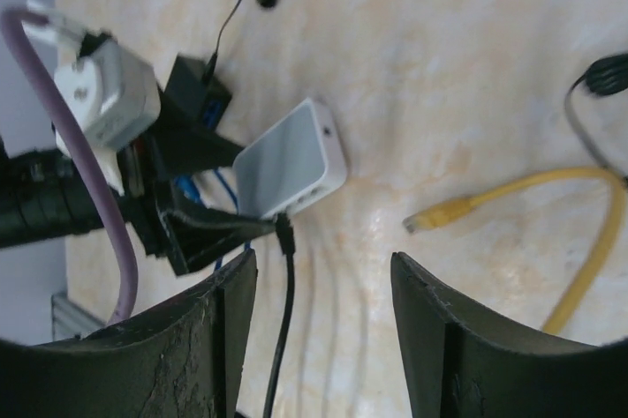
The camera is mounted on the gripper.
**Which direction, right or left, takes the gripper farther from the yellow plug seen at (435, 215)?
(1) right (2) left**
(2)

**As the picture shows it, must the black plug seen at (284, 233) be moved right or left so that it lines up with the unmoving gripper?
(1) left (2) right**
(2)

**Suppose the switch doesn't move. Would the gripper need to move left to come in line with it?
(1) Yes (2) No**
(1)

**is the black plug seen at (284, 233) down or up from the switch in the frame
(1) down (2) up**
(1)

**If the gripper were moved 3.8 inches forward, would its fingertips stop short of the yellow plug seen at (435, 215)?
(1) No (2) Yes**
(1)

